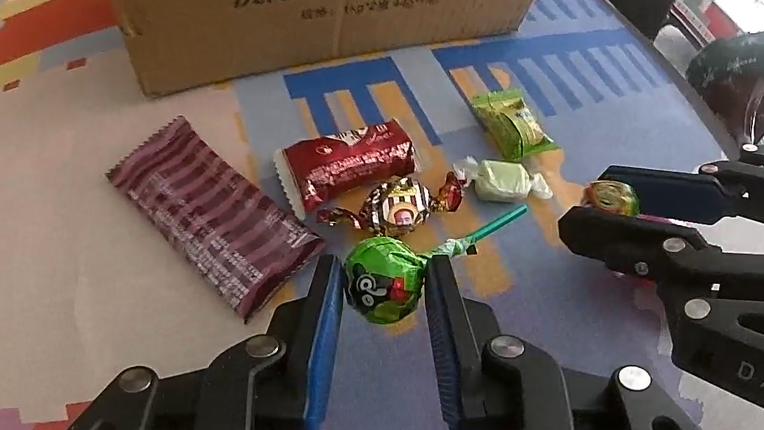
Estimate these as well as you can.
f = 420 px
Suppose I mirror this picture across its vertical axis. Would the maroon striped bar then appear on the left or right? right
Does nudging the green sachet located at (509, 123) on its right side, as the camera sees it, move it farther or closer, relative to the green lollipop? closer
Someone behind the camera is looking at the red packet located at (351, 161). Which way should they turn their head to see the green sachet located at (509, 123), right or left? right
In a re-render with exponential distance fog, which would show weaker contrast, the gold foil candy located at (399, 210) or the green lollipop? the gold foil candy
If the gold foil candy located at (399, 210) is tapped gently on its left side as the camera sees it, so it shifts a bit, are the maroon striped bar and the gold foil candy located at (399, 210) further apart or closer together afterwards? further apart
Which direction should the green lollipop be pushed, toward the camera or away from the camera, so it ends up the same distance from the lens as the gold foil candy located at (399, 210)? away from the camera
